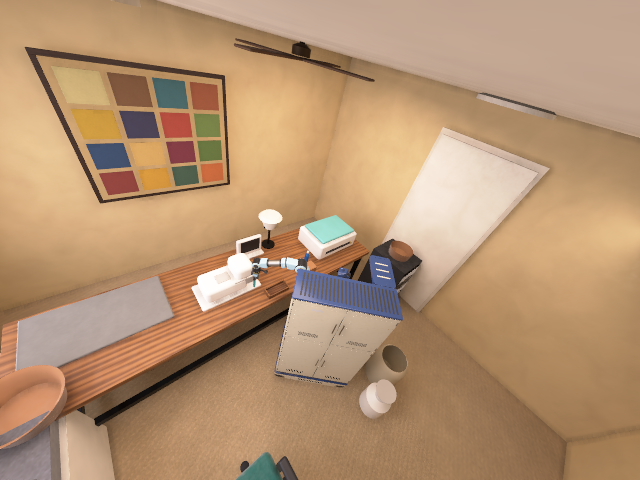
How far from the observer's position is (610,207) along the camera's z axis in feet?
5.91

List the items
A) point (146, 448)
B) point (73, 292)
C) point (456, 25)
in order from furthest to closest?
point (73, 292)
point (146, 448)
point (456, 25)

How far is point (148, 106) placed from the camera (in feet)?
6.49

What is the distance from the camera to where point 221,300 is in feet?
6.66

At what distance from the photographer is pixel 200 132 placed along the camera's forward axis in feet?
7.75

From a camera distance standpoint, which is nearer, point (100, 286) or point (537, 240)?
point (537, 240)

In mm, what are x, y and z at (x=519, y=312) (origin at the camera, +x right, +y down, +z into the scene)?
(2208, 802, 2482)

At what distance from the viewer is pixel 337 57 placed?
2.94 m

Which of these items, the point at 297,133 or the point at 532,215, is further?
the point at 297,133

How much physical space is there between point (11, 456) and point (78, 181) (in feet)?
6.54

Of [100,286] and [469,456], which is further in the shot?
[100,286]

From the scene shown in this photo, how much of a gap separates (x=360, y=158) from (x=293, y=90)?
51.49 inches

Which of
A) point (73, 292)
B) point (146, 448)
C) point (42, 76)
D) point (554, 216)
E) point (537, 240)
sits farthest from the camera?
point (73, 292)

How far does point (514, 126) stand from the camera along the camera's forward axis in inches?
81.81

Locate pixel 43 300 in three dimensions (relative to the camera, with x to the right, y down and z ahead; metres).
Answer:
(-3.024, 0.662, 2.452)

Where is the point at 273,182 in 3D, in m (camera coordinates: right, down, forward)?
(-0.731, -0.904, 3.525)

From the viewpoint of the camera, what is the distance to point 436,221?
279.1 cm

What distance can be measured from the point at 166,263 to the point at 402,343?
3417 mm

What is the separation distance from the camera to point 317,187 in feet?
14.03

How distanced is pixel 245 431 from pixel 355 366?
3.744 ft

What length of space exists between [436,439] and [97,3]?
463.0 cm

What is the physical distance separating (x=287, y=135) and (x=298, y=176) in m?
0.74

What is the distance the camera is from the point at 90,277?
8.681ft
